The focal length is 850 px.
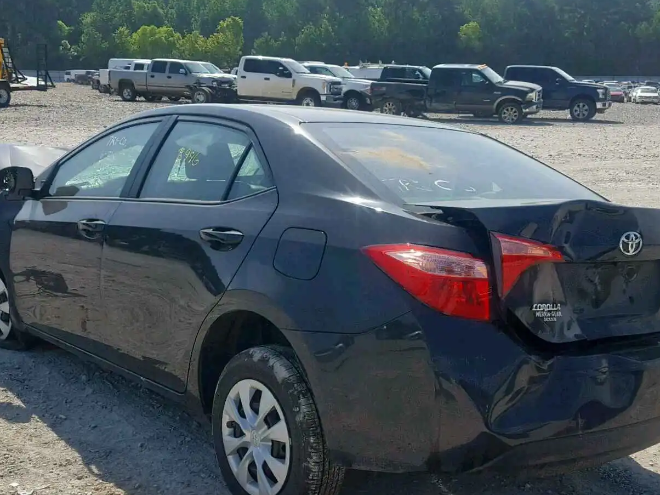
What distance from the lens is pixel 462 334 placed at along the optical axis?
2851 millimetres

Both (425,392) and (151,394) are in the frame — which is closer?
(425,392)

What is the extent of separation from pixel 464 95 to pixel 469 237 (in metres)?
28.3

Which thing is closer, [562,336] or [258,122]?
[562,336]

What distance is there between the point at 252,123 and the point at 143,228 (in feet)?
2.37

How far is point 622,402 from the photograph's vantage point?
3025 mm

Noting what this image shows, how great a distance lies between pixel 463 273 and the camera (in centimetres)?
289

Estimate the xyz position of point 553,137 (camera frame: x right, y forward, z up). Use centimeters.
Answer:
(597, 2268, 294)

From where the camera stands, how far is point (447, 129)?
4.42m

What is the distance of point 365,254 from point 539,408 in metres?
0.80

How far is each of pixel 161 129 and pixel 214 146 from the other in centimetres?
48

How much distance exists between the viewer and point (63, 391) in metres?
4.80

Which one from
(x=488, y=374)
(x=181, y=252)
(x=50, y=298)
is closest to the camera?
(x=488, y=374)

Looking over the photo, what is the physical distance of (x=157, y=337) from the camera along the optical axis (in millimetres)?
3950

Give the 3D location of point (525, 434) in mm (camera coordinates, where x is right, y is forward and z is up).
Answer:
(663, 2858, -633)

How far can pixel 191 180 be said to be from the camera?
3.99m

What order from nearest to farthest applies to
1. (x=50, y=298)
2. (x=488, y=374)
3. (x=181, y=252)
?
(x=488, y=374)
(x=181, y=252)
(x=50, y=298)

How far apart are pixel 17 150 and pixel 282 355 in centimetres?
384

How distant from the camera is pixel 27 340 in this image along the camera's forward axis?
5.41m

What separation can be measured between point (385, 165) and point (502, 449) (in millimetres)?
1296

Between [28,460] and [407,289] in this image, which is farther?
[28,460]

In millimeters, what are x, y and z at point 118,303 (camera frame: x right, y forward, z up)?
(-1047, 4181, -276)

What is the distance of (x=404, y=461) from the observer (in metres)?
2.97
